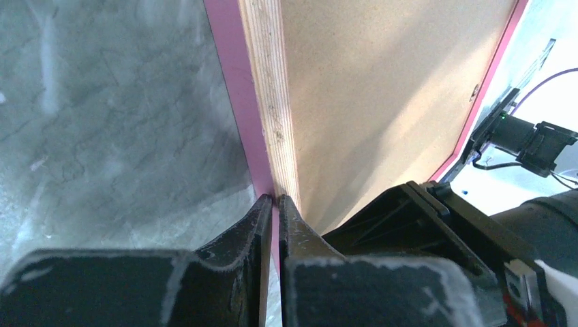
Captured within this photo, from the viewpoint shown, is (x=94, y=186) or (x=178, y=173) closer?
(x=94, y=186)

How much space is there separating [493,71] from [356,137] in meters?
0.265

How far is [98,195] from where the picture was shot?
102mm

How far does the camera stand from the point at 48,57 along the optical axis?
74 mm

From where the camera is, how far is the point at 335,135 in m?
0.187

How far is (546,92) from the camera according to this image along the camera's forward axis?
728 mm

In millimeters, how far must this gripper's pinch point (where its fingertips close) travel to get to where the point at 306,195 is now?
54

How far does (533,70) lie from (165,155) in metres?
0.835

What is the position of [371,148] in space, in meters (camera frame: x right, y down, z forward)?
(0.066, -0.014, 0.234)

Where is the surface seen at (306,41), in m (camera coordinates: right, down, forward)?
(0.008, -0.055, 0.130)

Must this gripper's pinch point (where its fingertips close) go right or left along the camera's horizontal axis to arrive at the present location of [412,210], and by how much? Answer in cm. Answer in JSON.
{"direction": "right", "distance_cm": 8.1}

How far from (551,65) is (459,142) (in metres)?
0.493

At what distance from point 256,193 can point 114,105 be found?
0.284 ft

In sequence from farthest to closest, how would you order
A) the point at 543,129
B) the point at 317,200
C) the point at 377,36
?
the point at 543,129
the point at 317,200
the point at 377,36

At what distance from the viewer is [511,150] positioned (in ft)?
1.826

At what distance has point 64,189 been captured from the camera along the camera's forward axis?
9.3cm

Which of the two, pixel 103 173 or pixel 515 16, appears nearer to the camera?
pixel 103 173

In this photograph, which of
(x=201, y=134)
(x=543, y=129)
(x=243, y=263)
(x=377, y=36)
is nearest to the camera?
(x=243, y=263)

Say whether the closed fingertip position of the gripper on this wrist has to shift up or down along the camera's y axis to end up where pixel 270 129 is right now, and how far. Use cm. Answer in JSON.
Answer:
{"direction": "up", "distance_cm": 3.3}

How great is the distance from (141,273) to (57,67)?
73 millimetres

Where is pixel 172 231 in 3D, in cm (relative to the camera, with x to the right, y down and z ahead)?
(-5.3, 3.0, 13.5)

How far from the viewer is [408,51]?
19.6 centimetres

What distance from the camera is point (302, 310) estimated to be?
31mm

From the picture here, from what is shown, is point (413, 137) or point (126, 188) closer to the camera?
point (126, 188)

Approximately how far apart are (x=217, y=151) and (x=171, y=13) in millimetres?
57

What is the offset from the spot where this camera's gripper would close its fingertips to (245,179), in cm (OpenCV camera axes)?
(-1.6, -1.0, 0.4)

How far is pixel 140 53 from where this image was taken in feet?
0.291
